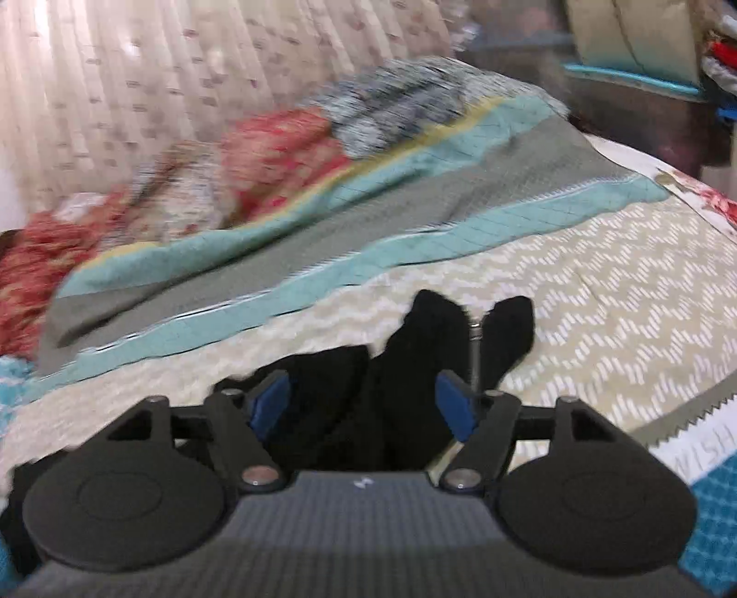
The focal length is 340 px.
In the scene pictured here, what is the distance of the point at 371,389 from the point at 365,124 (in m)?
0.458

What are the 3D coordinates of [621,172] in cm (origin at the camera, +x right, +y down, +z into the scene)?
(34.8, -17.3, 34.8)

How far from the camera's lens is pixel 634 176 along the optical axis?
0.332m

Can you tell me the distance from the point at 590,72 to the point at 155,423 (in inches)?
34.34

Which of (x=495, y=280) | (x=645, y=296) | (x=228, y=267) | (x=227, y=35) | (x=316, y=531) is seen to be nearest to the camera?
(x=316, y=531)

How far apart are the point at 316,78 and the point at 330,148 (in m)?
0.651

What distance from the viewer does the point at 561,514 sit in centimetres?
4.3

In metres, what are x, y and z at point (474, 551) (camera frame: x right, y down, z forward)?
(0.016, 0.038, 0.039)

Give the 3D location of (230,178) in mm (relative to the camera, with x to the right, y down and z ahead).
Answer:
(-231, -205, 527)

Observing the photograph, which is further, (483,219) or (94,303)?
(94,303)

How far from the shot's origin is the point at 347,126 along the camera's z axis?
52.8 cm

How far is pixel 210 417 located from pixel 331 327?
0.261 m

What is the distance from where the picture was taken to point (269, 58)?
88.5 centimetres

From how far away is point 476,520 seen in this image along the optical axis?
1.78 inches

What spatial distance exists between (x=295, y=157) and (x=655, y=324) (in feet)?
1.756

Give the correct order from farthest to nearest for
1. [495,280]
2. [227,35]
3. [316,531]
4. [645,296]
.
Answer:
[227,35] > [495,280] > [645,296] > [316,531]

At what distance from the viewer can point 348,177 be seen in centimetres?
51.4

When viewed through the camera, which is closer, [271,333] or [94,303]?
[271,333]

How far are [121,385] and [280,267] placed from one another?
307 mm

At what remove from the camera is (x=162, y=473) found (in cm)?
5.1

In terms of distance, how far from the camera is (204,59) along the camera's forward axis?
2.761ft

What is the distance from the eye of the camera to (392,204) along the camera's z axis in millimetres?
500
